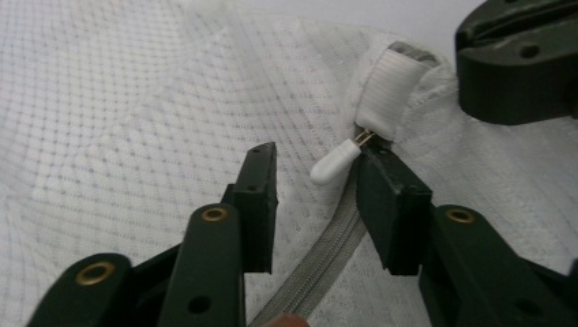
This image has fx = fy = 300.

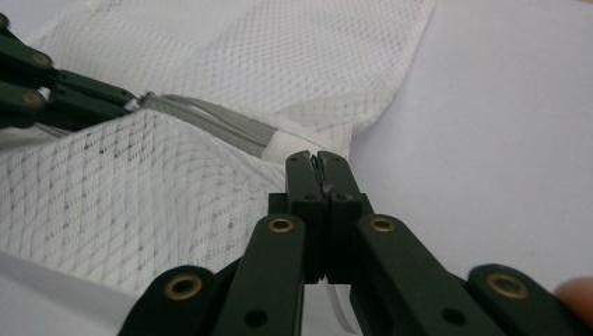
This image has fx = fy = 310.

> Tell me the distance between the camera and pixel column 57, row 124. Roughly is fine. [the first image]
16 cm
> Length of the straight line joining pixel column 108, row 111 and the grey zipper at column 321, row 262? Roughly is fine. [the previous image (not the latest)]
14 cm
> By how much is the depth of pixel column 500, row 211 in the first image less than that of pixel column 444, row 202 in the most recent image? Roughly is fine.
5 cm
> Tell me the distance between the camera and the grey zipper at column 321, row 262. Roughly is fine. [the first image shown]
11 cm
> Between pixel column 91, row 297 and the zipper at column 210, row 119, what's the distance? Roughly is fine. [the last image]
11 cm
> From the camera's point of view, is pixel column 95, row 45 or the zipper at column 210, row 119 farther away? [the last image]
pixel column 95, row 45
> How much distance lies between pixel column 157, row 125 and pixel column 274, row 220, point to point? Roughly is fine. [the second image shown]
10 cm
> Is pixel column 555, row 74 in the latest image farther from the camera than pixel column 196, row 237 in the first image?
yes
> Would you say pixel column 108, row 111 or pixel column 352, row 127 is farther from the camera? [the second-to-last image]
pixel column 108, row 111
